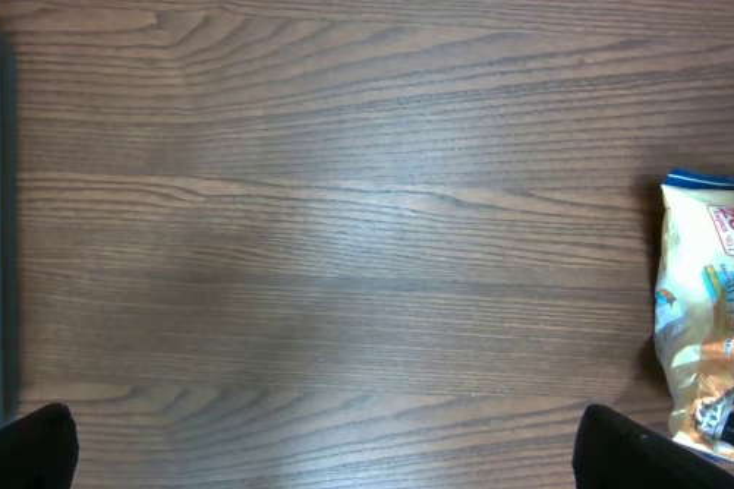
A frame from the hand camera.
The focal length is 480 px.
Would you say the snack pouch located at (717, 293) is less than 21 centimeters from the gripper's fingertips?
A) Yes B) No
B) No
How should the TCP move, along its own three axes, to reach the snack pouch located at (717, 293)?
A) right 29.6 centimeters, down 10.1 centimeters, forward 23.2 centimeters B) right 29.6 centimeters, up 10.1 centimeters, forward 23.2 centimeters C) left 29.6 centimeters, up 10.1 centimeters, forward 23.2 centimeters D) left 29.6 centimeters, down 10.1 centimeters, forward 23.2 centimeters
A) right 29.6 centimeters, down 10.1 centimeters, forward 23.2 centimeters
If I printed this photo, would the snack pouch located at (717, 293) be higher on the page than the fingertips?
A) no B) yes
B) yes
